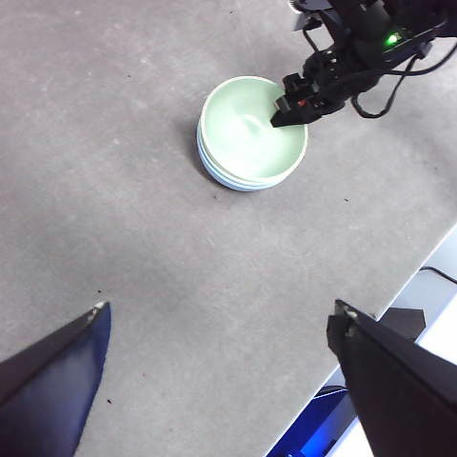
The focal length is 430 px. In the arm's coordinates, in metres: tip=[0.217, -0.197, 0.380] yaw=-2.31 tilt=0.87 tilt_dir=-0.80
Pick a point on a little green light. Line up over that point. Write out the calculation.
Little green light: at (393, 39)
Going straight down, the gripper lands at: (198, 428)
Offset right in the picture ~ 0.177 m
Offset up in the picture ~ 0.322 m
Picture right, in the arm's axes = (cos(yaw), sin(yaw)) = (cos(-2.31), sin(-2.31)) = (-0.674, -0.739)
Picture up, in the arm's axes = (-sin(yaw), cos(yaw)) = (0.739, -0.674)
Move = offset right * picture right + offset up * picture up = 0.177 * (-0.674, -0.739) + 0.322 * (0.739, -0.674) = (0.119, -0.348) m
Goal = tip + move = (0.217, -0.197) + (0.119, -0.348) = (0.336, -0.545) m
Distance to move = sqrt(0.119**2 + (-0.348)**2) = 0.368 m
Lined up to begin with (within 0.02 m)? 0.368 >= 0.02, so no
